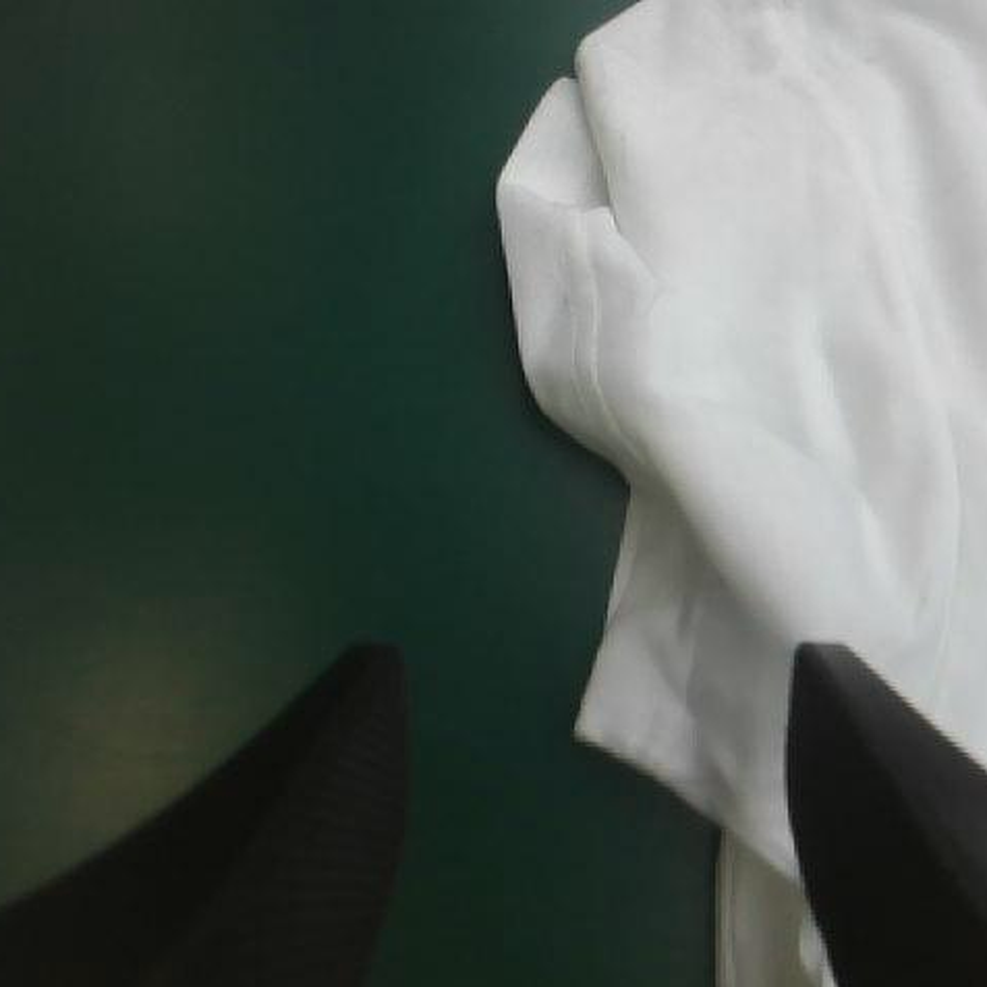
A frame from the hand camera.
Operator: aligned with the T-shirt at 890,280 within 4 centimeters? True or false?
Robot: false
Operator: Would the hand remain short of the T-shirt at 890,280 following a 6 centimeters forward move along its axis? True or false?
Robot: true
